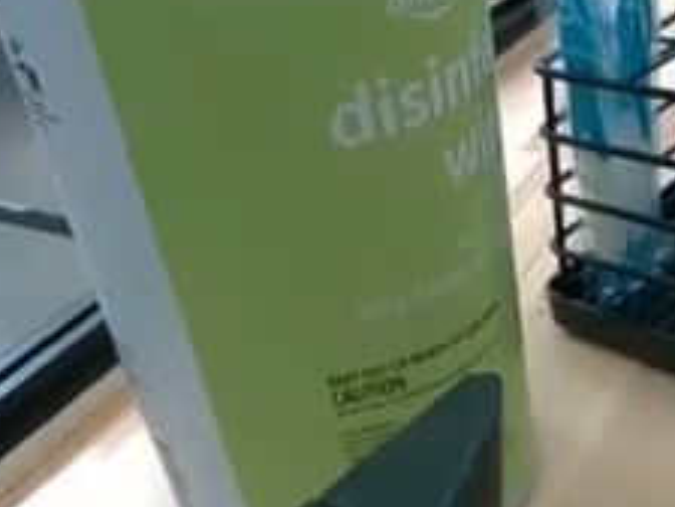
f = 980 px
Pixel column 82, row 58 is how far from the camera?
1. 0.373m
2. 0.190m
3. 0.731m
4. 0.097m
2
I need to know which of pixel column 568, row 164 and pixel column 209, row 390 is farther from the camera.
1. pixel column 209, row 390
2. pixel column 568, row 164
2
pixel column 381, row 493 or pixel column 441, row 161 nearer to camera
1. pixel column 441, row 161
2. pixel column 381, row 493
2
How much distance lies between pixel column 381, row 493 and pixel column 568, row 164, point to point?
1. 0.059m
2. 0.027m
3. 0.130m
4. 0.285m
4
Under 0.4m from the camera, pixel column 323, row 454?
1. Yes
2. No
1
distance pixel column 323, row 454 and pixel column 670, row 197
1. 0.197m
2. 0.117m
1
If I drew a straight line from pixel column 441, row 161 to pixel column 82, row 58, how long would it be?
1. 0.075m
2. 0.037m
1
